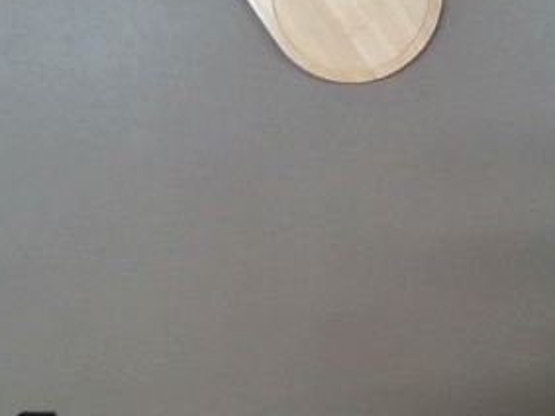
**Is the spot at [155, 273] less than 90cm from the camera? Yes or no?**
Yes

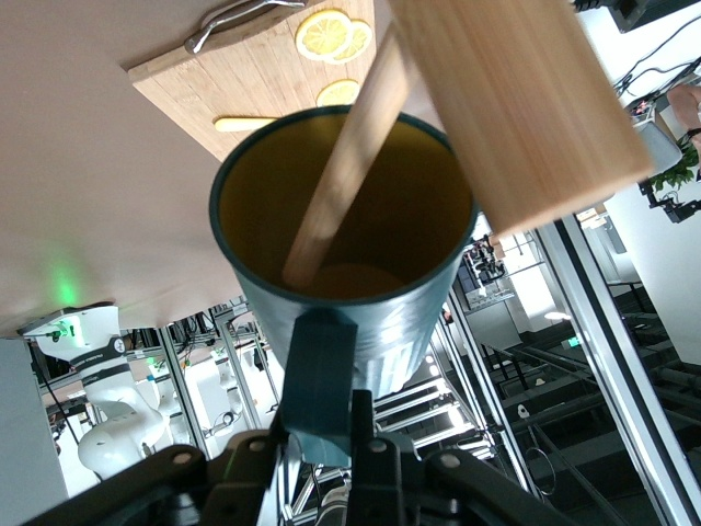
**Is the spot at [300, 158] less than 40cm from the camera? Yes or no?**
Yes

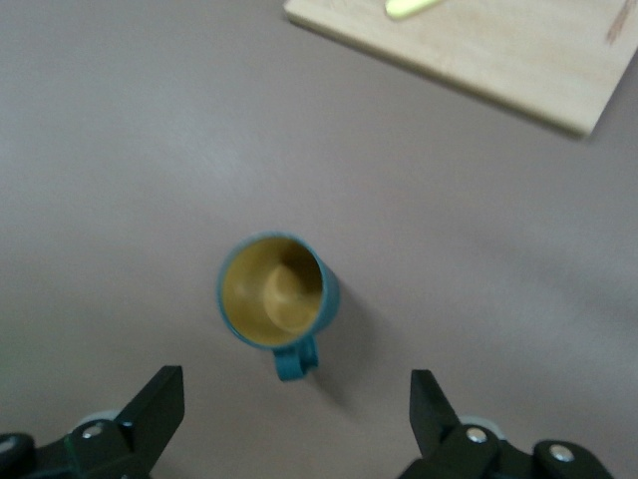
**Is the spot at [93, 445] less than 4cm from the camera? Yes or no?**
No

